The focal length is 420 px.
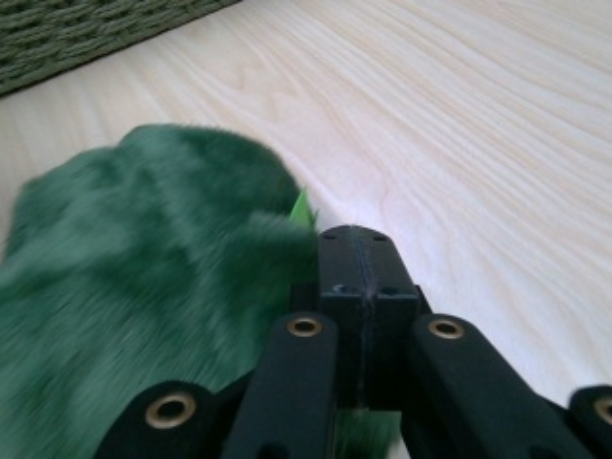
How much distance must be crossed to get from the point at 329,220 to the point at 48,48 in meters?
0.24

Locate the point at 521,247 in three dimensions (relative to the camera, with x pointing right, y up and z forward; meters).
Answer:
(0.093, -0.008, 0.178)

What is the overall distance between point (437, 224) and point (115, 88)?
23.0cm

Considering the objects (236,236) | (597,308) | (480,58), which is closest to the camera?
(236,236)

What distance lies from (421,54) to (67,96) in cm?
23.8

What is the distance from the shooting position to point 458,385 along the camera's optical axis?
0.184 feet

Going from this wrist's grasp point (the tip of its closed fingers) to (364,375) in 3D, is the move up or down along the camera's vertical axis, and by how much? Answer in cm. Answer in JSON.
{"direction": "down", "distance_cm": 2.1}

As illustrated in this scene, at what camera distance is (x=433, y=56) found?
259mm

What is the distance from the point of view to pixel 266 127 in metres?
0.24

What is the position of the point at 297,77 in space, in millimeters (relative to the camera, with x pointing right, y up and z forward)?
(-5, 96, 263)

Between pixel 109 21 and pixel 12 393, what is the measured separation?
0.934 feet

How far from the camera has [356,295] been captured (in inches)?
2.91

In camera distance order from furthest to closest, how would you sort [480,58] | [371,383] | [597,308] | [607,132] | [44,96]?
[44,96] → [480,58] → [607,132] → [597,308] → [371,383]

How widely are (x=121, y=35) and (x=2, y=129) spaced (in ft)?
0.34

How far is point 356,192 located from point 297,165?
0.04 m

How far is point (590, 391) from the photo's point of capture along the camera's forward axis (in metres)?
0.06

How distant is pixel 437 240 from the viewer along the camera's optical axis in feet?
0.61

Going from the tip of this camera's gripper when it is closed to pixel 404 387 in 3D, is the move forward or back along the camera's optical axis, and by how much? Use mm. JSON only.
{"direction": "back", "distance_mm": 38}

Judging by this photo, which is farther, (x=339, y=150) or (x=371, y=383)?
(x=339, y=150)

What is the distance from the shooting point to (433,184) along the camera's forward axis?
0.666ft

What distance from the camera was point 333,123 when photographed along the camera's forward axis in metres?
0.23

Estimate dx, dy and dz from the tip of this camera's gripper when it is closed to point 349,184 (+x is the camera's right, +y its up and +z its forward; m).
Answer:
(0.012, 0.029, 0.097)

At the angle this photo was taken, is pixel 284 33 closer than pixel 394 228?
No

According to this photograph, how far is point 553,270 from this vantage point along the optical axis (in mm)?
171

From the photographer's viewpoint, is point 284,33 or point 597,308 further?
point 284,33

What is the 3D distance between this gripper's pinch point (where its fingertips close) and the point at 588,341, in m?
0.11

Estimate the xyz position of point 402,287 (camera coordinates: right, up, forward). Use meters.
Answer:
(0.017, -0.010, 0.074)
